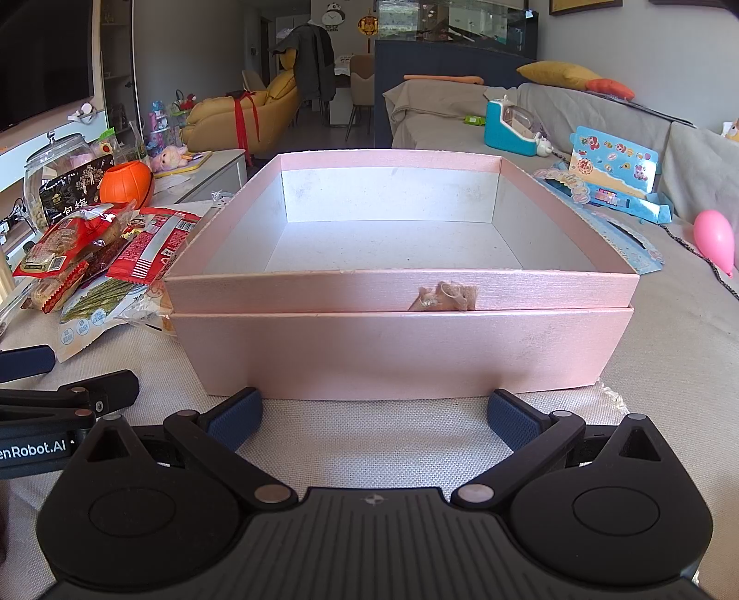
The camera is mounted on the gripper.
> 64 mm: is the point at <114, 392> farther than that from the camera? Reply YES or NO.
YES
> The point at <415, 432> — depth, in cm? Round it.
14 cm
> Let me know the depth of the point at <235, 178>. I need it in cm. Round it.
109 cm
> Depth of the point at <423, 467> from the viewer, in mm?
125 mm
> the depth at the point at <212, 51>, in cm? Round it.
323 cm
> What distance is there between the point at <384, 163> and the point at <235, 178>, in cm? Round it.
102 cm
